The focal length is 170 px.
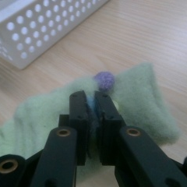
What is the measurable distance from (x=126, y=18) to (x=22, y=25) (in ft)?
0.62

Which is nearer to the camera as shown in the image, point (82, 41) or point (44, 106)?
point (44, 106)

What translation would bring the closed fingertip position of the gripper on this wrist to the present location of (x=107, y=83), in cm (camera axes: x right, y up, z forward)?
(1.7, 1.4, 2.8)

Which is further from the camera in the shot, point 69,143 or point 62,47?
point 62,47

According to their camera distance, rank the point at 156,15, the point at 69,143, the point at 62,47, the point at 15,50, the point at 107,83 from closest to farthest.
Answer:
the point at 69,143, the point at 107,83, the point at 15,50, the point at 62,47, the point at 156,15

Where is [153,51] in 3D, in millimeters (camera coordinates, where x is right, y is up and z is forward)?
(84, 60, 255)

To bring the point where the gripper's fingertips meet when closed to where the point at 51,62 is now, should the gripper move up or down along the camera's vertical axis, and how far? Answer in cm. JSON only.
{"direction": "up", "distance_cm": 5.3}

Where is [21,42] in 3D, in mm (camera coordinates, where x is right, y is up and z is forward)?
(-94, 67, 211)

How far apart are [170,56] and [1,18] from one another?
0.729 feet

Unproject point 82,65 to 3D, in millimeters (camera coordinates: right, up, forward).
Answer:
(-17, 40, 245)

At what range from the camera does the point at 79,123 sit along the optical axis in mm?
72

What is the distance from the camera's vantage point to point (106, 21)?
308 millimetres

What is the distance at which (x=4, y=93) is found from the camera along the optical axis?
21.9 cm

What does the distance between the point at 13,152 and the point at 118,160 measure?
4.82 inches

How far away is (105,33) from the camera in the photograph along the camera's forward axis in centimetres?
28.6

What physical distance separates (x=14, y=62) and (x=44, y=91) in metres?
0.07

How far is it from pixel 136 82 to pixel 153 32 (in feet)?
0.62

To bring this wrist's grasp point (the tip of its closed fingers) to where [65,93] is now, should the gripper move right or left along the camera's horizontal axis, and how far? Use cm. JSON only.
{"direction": "left", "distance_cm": 1.9}

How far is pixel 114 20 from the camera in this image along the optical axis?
308 millimetres

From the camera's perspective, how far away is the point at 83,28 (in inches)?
11.72

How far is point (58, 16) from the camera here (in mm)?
240

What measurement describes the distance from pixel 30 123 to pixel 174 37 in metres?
0.24

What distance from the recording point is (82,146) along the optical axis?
7.4cm

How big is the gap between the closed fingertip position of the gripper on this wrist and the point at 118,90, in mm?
36

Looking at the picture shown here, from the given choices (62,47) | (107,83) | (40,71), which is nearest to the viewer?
(107,83)

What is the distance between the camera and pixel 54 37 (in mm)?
258

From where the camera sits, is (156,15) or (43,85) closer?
(43,85)
